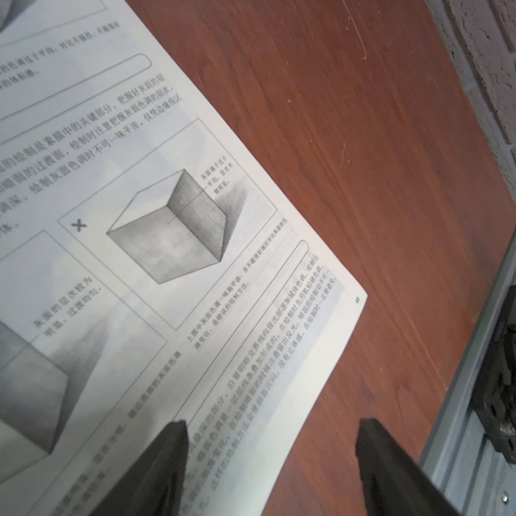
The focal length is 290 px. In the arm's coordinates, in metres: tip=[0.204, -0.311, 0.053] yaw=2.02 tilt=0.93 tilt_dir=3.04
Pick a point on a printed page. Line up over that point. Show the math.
Printed page: at (108, 287)
Where the gripper would land: (228, 407)
Error right in the image ≈ -0.052 m
Error up in the image ≈ 0.044 m
Image right, in the arm's axes = (cos(yaw), sin(yaw)) = (cos(2.02), sin(2.02)) = (-0.434, 0.901)
Image up, in the arm's axes = (-sin(yaw), cos(yaw)) = (-0.901, -0.434)
Move = error right × image right + error up × image up = -0.052 × (-0.434, 0.901) + 0.044 × (-0.901, -0.434) = (-0.017, -0.066) m
Goal = tip + move = (0.204, -0.311) + (-0.017, -0.066) = (0.187, -0.377) m
Length of the move = √((-0.017)² + (-0.066)²) = 0.068 m
Already lined up (within 0.02 m)? 0.068 ≥ 0.02, so no
